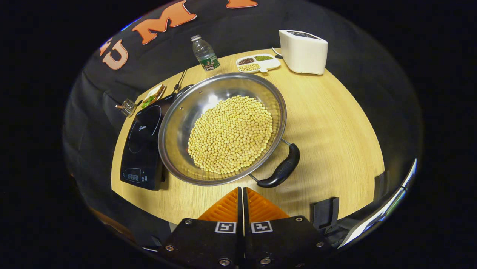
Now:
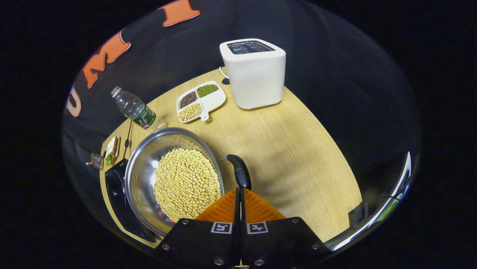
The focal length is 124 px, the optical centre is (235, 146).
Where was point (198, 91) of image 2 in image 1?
[255, 57]
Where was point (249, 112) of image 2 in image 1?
[298, 76]
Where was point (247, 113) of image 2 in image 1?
[297, 76]
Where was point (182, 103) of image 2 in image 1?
[240, 63]
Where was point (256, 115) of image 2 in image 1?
[304, 78]
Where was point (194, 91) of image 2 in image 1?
[252, 57]
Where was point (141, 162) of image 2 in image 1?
[200, 94]
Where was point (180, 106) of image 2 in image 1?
[239, 64]
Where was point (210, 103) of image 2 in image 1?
[267, 65]
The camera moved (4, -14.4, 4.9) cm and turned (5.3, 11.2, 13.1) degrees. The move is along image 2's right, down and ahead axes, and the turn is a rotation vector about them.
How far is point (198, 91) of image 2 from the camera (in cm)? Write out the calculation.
Same point in image 1: (255, 57)
Lens distortion: too large to triangulate
Depth by eye ~ 33.0 cm
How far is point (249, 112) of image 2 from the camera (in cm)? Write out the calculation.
Same point in image 1: (298, 76)
Lens distortion: too large to triangulate
Depth by eye ~ 27.1 cm
